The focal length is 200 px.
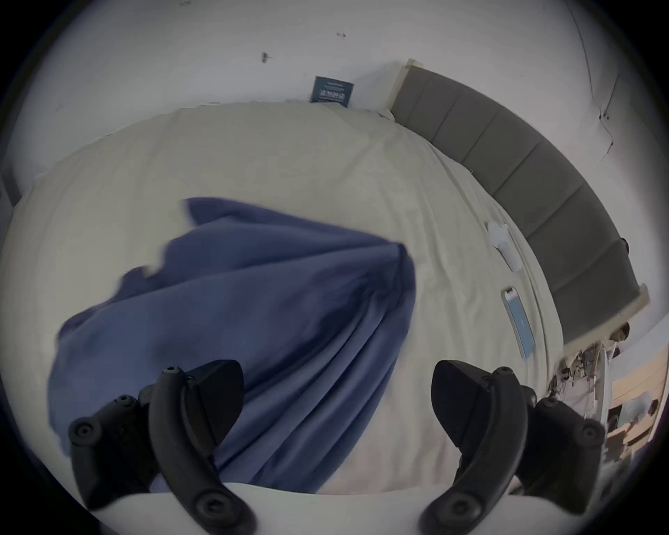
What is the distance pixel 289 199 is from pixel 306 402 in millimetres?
227

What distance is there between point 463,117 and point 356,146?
0.486 m

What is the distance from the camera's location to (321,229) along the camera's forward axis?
22.3cm

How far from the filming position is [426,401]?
164 millimetres

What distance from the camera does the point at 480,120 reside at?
16.12 inches

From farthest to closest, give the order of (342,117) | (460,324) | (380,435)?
(342,117)
(460,324)
(380,435)

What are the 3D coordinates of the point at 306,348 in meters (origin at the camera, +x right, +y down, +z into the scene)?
(-0.026, 0.072, 0.168)

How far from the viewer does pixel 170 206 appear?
187 millimetres

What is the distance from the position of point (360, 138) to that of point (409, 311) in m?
0.417

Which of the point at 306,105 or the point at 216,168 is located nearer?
the point at 216,168

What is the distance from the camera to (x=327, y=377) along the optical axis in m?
0.153

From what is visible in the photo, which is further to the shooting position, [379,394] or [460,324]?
[460,324]

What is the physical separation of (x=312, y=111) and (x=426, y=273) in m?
0.571

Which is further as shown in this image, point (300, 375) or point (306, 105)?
point (306, 105)

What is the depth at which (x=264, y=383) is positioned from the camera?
0.469 ft

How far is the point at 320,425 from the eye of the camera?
0.436 ft

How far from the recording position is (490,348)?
8.55 inches

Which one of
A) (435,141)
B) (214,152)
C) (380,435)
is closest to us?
(380,435)

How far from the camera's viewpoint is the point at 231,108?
15.74 inches

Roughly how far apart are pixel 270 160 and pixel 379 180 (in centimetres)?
18.6

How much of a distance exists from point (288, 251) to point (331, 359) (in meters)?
0.113

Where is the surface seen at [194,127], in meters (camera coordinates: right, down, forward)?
(-0.321, -0.323, 0.302)

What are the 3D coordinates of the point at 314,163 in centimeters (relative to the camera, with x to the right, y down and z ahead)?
(-3.3, -17.4, 29.9)
